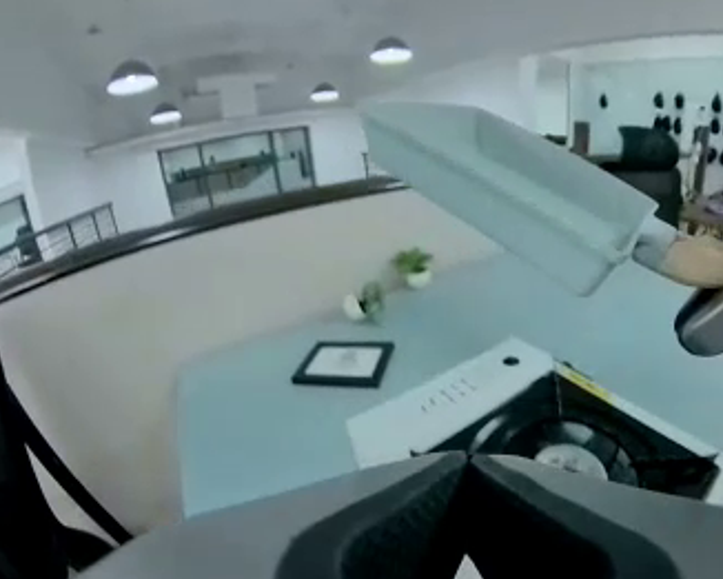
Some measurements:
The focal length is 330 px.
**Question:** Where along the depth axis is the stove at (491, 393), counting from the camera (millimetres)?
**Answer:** 347 mm.

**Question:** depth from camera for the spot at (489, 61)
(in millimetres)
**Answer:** It's 3905 mm away.

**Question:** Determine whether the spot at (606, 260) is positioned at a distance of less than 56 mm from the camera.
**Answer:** No.

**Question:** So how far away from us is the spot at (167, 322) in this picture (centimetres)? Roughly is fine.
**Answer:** Depth: 68 cm.

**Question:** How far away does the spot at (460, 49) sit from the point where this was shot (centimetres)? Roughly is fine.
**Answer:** Its depth is about 406 cm.

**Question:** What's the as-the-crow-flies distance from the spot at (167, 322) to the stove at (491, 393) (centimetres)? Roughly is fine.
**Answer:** About 64 cm.

